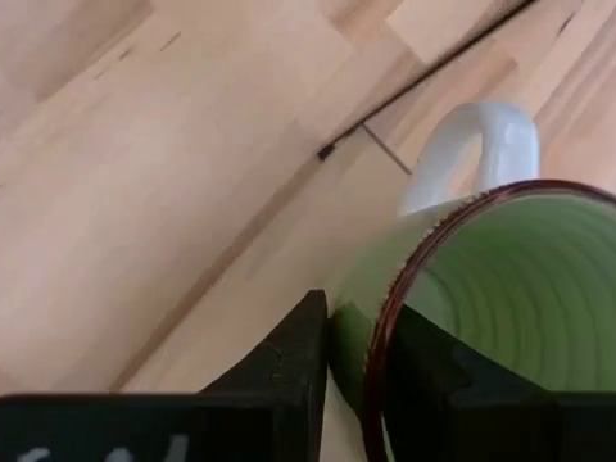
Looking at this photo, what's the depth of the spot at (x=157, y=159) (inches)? From the viewpoint of this photo, the spot at (x=157, y=159) is 8.2 inches away.
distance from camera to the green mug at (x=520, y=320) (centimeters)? The z-distance from the camera to the green mug at (x=520, y=320) is 13.4 centimeters.
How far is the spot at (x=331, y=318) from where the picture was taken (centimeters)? The estimated depth of the spot at (x=331, y=318) from the camera is 10.3 centimeters.
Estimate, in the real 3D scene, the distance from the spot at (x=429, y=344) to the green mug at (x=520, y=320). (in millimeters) As the crow flies, the spot at (x=429, y=344) to the green mug at (x=520, y=320) is 76 millimeters.
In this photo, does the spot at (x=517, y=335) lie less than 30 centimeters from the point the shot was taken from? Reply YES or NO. YES
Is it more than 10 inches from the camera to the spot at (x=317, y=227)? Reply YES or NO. NO
